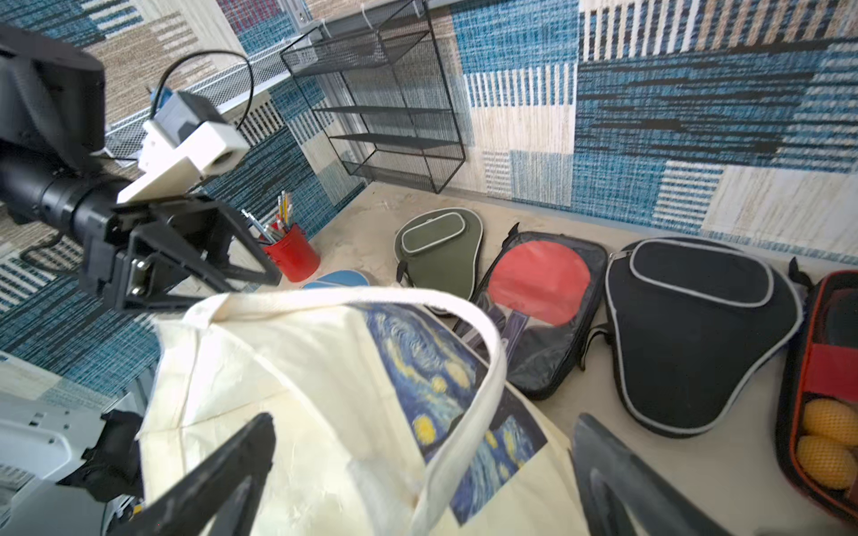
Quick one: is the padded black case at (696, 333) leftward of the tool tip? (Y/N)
N.
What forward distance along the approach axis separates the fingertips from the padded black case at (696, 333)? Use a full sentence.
The forward offset of the padded black case at (696, 333) from the gripper's fingertips along the approach axis is 23.8 centimetres.
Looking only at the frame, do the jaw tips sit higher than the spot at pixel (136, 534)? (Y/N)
Y.
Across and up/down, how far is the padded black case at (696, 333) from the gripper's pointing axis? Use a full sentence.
The in-plane displacement from the gripper axis to the padded black case at (696, 333) amounts to 33.5 centimetres right and 14.9 centimetres down.
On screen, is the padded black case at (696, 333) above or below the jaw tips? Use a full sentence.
The padded black case at (696, 333) appears above the jaw tips in the image.
